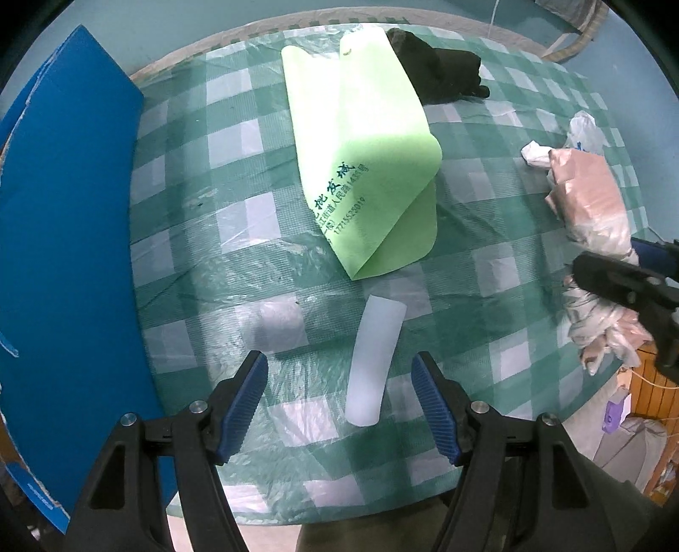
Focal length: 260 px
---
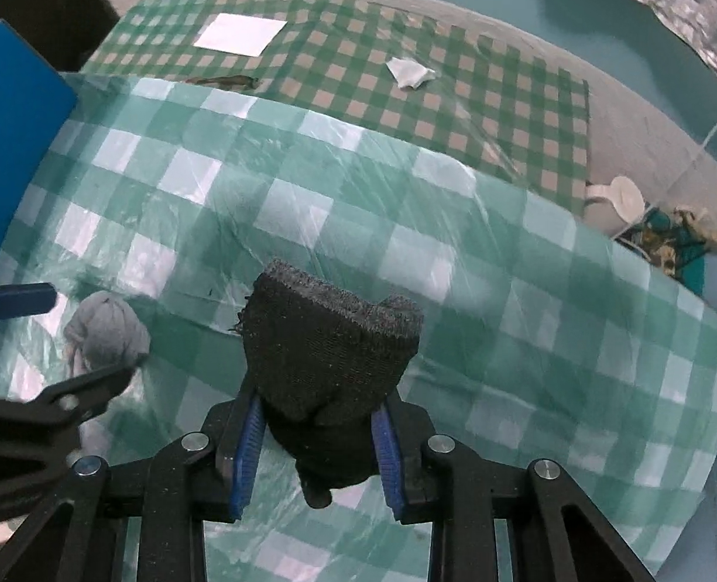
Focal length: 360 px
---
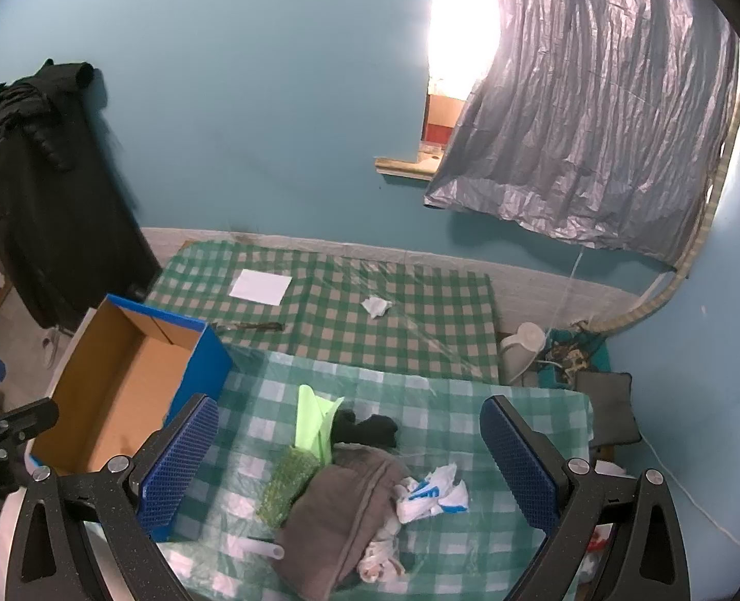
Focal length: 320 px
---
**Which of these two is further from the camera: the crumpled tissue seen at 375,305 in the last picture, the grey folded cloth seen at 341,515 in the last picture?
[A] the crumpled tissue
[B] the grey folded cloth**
A

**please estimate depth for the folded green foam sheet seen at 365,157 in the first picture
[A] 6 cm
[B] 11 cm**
B

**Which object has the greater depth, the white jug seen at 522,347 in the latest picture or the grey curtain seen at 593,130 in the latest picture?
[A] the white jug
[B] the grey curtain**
A

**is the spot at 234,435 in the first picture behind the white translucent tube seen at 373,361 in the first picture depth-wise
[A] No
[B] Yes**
A

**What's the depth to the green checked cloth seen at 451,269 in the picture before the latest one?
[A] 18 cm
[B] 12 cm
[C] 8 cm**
A

